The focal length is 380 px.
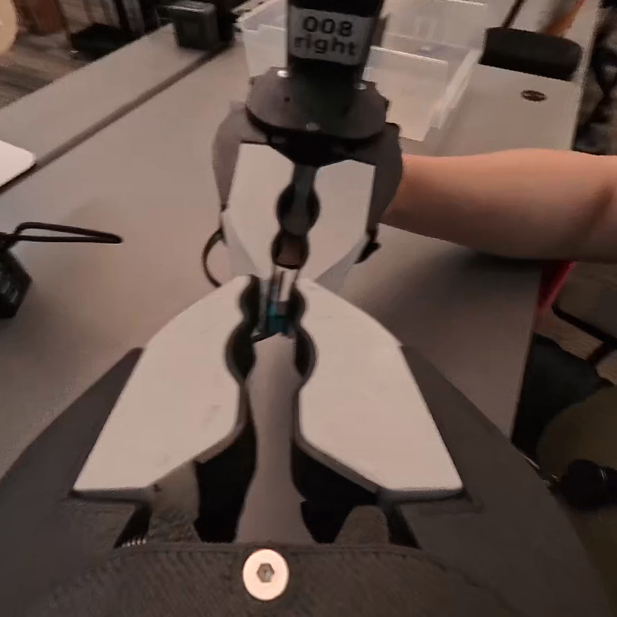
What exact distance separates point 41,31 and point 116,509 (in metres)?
3.459

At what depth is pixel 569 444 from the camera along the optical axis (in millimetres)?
367

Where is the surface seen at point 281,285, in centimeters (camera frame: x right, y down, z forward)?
(-1.1, -0.9, 14.6)

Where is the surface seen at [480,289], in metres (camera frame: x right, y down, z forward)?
(0.161, -0.018, 0.382)

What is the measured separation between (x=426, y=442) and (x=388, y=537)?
0.064ft

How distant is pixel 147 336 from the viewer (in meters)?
0.327

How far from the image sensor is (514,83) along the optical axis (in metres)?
0.647

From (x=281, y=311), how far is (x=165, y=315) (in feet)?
0.768

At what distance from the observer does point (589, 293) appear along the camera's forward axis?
0.545 meters

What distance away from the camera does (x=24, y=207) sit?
16.36 inches

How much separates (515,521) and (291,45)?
218 millimetres

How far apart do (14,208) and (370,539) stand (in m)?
0.519

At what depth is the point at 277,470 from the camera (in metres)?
0.271

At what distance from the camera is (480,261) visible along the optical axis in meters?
0.406

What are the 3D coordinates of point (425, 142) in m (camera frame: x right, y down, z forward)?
(0.154, -0.225, 0.533)

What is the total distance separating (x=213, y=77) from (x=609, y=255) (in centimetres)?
60.1

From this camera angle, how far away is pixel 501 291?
38.4cm

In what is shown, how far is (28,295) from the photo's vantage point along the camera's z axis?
0.344 meters
